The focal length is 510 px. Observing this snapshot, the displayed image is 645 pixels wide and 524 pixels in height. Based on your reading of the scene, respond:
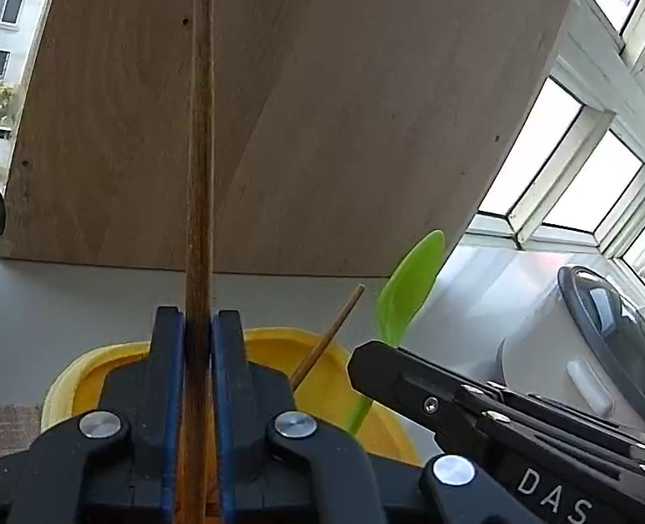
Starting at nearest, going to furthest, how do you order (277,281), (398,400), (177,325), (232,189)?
1. (177,325)
2. (398,400)
3. (232,189)
4. (277,281)

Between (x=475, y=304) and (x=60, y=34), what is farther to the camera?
(x=475, y=304)

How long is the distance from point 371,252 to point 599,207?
1.181 meters

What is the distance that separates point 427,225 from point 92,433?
0.566m

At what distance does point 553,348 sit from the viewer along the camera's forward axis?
485 mm

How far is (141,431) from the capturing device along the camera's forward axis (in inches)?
3.10

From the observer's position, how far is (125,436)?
0.076m

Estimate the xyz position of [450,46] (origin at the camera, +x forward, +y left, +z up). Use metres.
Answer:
(0.450, -0.130, 0.196)

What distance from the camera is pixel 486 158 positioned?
601mm

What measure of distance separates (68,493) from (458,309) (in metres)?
0.655

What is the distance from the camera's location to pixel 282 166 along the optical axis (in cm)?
42.7

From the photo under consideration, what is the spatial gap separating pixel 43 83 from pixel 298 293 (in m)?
0.316

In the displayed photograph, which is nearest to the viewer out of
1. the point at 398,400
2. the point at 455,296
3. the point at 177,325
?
the point at 177,325

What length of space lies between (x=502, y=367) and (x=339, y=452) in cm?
53.1

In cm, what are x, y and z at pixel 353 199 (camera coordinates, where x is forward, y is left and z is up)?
(50.4, -3.1, 6.0)

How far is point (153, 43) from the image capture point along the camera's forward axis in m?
0.297

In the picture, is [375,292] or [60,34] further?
[375,292]

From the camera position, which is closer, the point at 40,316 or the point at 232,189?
the point at 40,316

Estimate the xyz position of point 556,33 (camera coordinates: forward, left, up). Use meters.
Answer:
(0.541, -0.303, 0.259)

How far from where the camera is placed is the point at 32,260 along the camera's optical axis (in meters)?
0.347

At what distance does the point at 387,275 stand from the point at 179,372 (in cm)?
54.7

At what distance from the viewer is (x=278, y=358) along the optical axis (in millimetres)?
234

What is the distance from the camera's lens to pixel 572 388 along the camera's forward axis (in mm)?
450
